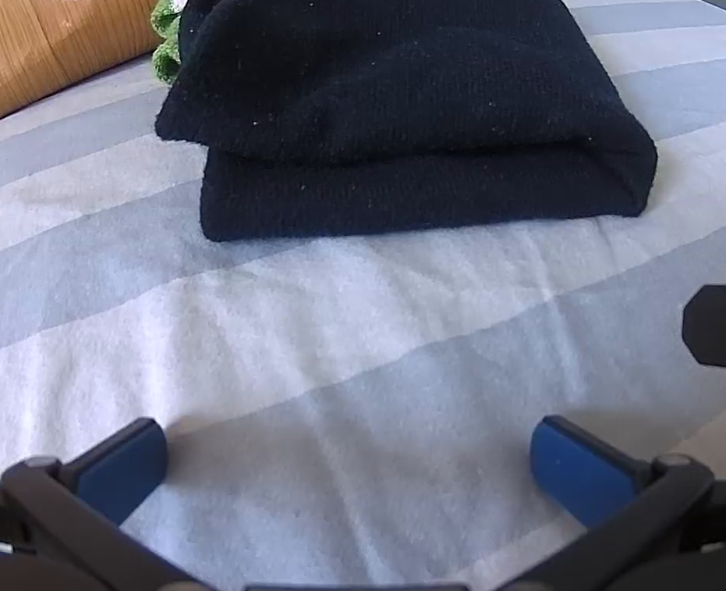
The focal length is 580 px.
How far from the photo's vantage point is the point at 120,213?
8.62 inches

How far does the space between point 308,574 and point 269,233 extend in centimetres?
11.7

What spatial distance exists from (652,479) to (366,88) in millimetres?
165

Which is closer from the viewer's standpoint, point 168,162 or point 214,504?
point 214,504

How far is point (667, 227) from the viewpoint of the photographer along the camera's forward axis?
0.203 m

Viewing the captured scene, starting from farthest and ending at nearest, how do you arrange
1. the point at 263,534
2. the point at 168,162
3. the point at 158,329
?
the point at 168,162
the point at 158,329
the point at 263,534

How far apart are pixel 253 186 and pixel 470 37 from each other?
11.2cm

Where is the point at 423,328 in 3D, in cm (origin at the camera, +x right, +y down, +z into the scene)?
(1.8, 1.0, 17.7)

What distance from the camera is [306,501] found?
139mm

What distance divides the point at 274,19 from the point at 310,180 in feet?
0.237

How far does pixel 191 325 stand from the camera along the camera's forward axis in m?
0.180

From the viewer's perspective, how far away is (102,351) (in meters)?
0.172

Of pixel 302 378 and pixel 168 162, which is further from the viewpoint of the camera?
pixel 168 162

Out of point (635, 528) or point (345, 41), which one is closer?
point (635, 528)

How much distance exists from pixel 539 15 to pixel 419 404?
0.186 m

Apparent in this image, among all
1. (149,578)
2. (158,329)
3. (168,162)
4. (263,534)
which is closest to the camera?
(149,578)

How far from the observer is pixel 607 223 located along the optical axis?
0.677ft

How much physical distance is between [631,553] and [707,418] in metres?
0.104

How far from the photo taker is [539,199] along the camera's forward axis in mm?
204

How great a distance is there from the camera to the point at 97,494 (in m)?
0.101

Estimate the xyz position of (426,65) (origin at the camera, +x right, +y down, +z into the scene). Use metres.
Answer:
(0.024, -0.087, 0.212)

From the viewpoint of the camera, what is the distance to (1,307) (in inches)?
7.29

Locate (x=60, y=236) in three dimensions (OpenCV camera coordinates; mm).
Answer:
(-121, -23, 211)
